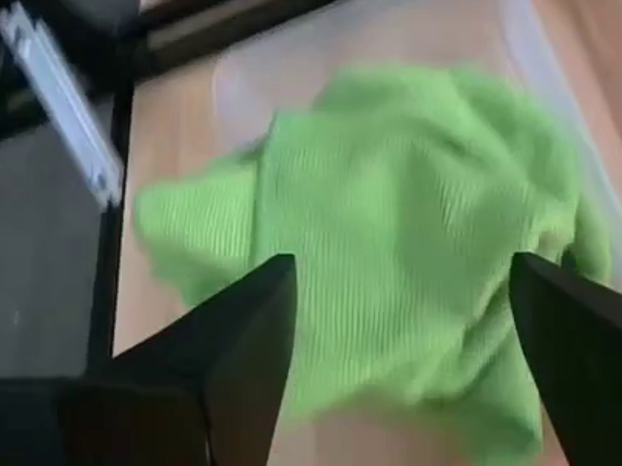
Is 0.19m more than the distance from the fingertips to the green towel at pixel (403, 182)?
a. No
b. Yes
b.
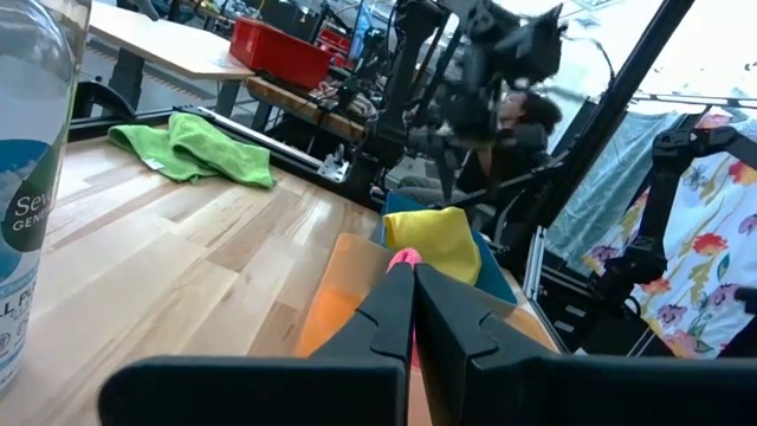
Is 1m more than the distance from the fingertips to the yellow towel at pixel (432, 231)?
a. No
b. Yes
b.
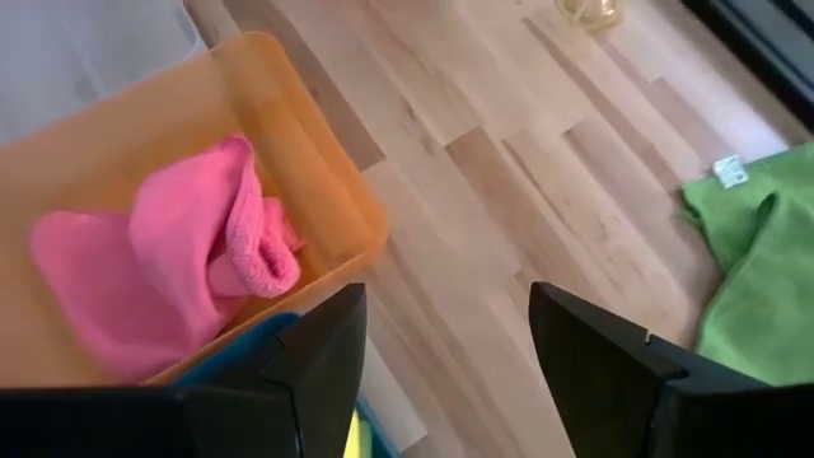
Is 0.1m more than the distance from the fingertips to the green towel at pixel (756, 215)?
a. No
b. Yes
a.
